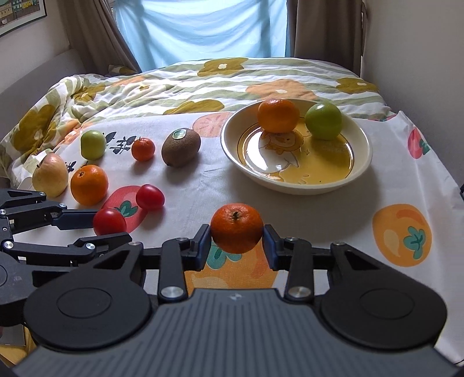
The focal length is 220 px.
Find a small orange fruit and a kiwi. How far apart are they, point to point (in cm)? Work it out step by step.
Small orange fruit: pixel (237, 225), depth ≈ 12.7 cm
Kiwi: pixel (181, 146), depth ≈ 27.3 cm
Gap in the image plane ≈ 10.0 cm
Depth gap = 27.3 − 12.7 = 14.6 cm
Straight-line distance = √(gap in the image plane² + depth gap²) = √(10.0² + 14.6²) = 17.7 cm
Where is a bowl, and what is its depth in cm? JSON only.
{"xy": [242, 134], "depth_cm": 31.2}
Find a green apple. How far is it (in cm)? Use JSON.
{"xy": [322, 119], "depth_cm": 26.8}
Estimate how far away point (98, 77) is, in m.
1.252
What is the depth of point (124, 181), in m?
0.282
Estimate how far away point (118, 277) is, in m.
0.059
